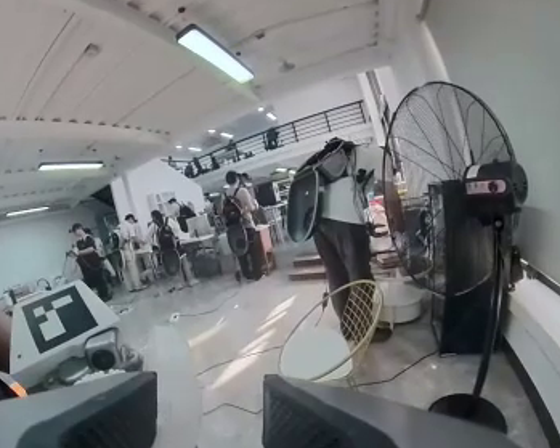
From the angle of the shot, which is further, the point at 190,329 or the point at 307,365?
the point at 190,329

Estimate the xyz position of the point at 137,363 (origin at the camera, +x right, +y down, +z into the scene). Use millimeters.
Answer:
(-110, 112, 150)

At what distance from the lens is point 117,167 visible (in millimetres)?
4111

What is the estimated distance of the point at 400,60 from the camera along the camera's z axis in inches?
111.56

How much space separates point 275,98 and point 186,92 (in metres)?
1.36

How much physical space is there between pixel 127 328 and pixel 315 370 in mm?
2711

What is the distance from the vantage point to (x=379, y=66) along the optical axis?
10.566ft

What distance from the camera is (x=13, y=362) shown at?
0.298ft

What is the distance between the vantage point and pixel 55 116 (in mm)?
2153

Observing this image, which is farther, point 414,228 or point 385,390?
point 414,228

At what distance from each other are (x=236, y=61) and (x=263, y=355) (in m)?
2.77

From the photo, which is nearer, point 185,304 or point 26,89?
point 26,89

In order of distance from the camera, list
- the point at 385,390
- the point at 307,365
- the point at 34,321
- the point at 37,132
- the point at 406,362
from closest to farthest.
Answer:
1. the point at 34,321
2. the point at 307,365
3. the point at 385,390
4. the point at 406,362
5. the point at 37,132

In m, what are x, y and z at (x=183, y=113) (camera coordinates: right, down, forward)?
(-1.528, -1.920, 3.725)

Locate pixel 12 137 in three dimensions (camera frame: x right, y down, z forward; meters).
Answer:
(-3.171, -1.243, 1.778)

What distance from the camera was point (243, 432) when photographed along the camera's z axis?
1033 mm

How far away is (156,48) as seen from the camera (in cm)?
203.1

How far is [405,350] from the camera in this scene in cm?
158.8

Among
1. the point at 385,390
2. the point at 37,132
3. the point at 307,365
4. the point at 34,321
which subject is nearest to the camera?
the point at 34,321

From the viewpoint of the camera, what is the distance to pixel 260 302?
287.0cm

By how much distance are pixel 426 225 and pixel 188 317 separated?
277.5cm

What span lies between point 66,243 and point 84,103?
2995 mm

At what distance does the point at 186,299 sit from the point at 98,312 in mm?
3616
